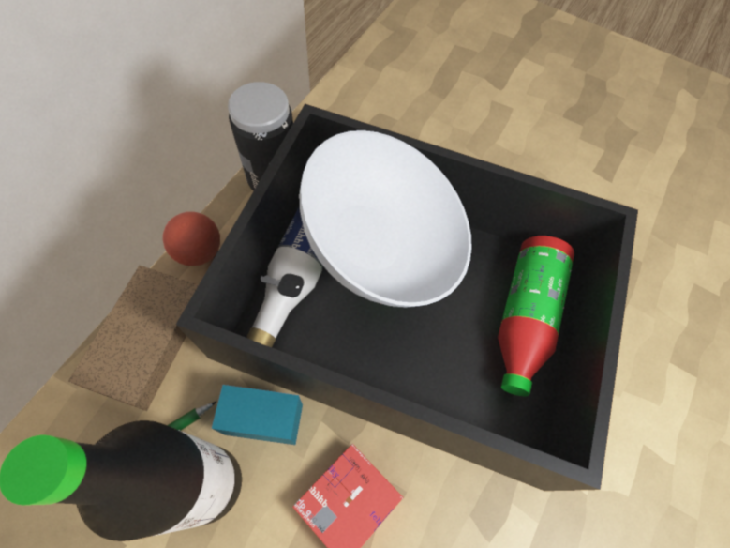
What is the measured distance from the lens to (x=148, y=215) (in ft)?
3.394

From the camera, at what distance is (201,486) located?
0.348 meters

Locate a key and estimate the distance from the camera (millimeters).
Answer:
(287, 284), 519 millimeters

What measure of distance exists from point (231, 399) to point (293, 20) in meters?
1.022

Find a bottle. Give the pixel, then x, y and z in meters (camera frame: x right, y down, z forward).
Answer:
(534,310), at (0.188, 0.040, 0.517)

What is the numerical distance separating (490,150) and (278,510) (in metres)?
0.554

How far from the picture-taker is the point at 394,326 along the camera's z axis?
567 millimetres

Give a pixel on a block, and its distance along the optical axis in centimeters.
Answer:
(258,415), 46.3 centimeters

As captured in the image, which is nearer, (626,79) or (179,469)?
(179,469)

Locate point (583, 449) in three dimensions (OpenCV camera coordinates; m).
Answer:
(0.196, 0.158, 0.418)

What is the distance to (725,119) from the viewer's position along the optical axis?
2.449 feet

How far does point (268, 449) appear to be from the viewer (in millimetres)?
503

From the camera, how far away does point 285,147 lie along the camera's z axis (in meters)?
0.529

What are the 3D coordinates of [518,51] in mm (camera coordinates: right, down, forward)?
(261, -378, 793)

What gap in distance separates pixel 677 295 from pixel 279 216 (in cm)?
52.2

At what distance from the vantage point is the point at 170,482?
302 millimetres

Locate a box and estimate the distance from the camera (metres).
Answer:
[348,503], 0.460 metres

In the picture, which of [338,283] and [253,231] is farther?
[338,283]

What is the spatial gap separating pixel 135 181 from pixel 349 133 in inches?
25.93

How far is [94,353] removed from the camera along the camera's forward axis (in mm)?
502

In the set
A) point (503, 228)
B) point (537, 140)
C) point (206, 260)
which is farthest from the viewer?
point (537, 140)
